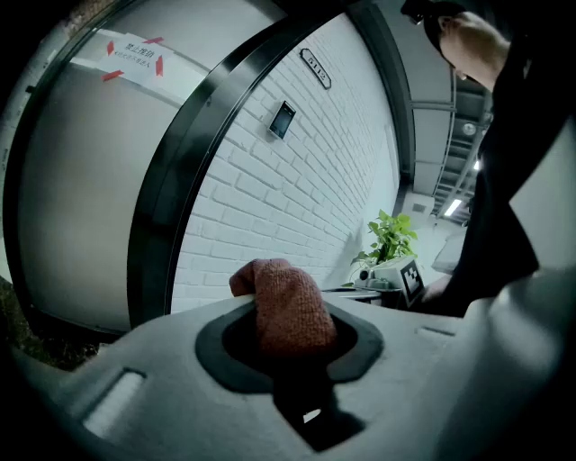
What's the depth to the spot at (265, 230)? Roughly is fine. 0.56m
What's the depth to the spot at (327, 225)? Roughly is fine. 0.88m
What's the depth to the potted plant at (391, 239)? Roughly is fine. 1.16m
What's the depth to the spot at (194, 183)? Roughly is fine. 0.32m
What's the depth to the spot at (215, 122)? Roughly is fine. 0.29m
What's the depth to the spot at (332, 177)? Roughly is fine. 0.78m
